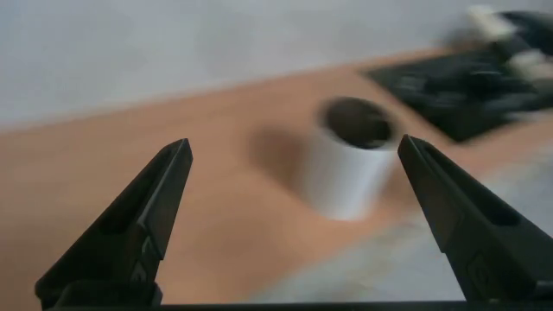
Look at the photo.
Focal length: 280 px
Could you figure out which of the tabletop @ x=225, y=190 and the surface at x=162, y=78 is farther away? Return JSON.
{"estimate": "surface at x=162, y=78"}

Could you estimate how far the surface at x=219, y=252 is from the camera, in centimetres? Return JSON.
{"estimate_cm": 50.7}

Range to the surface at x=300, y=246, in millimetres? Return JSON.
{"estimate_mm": 533}

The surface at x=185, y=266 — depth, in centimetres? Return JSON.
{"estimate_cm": 48.3}

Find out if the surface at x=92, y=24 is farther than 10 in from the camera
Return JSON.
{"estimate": true}

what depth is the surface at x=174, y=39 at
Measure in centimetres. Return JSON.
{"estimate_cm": 72.3}

